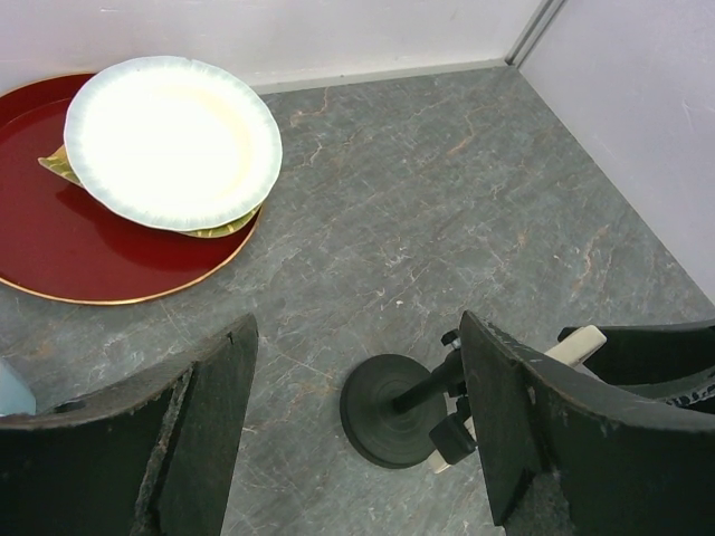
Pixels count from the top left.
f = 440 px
closer to camera (pixel 551,238 vs pixel 237,305): pixel 237,305
depth reading for pixel 561,440 (centimeters): 7.5
pixel 149,165 camera range (centimeters): 45.7
pixel 59,363 to pixel 561,440 dist (centimeters): 43.1
range to pixel 60,60 (centimeters): 47.6
